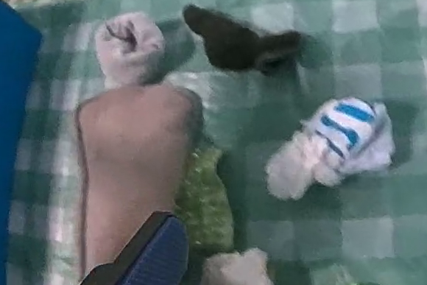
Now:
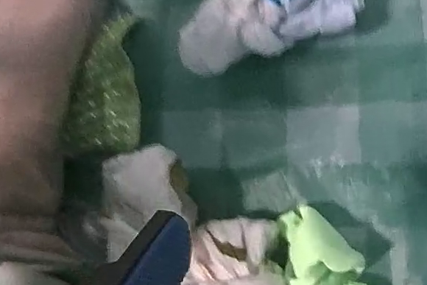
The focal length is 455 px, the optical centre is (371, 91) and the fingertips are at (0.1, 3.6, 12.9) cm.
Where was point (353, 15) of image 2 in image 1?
[389, 158]
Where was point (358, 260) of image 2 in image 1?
out of view
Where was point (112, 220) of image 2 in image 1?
out of view
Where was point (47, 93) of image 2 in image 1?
[154, 204]
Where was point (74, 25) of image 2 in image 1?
[172, 153]
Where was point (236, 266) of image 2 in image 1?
out of view
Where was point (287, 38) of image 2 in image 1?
[344, 174]
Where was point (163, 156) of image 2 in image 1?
[260, 256]
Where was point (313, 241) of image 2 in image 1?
out of view
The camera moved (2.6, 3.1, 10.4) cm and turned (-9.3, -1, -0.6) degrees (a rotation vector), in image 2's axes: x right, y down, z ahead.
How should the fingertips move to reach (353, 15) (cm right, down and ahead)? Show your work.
In image 1: (389, 158)
Lens distortion: small
With the camera's turn undone = (389, 158) rotated by (9.3, 1, 0.6) degrees = (396, 84)
Shift in y = 84 − 15 = 69 px
Pixels from centre = 84 − 91 = -7 px
Depth = (focal length × move down − pixels from centre × move ahead) ÷ shift = (455 × 3.1 − (-7) × 10.4) ÷ 69 = (1410.5 − (-72.8)) ÷ 69 = 1483.3 ÷ 69 = 21.5 cm
Right of the camera = (x − centre x) × depth ÷ focal length = (353 − 371) × 21.5 ÷ 455 = -0.9 cm
Down from the camera = (y − centre y) × depth ÷ focal length = (15 − 91) × 21.5 ÷ 455 = -3.6 cm
Offset = (right, down, depth) − fingertips = (-0.9, -3.6, 21.5) − (0.1, 3.6, 12.9) = (-1.0, -7.2, 8.6) cm
If I closed now, would that point be between the fingertips? no
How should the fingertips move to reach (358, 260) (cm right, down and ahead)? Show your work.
In image 1: out of view, so can't triangulate
Depth ≈ 19.0 cm
Right of the camera ≈ -0.6 cm
Down from the camera ≈ 7.4 cm
Offset = (right, down, depth) − fingertips = (-0.6, 7.4, 19.0) − (0.1, 3.6, 12.9) = (-0.7, 3.8, 6.1) cm
If I closed now, would that point be between the fingertips? no
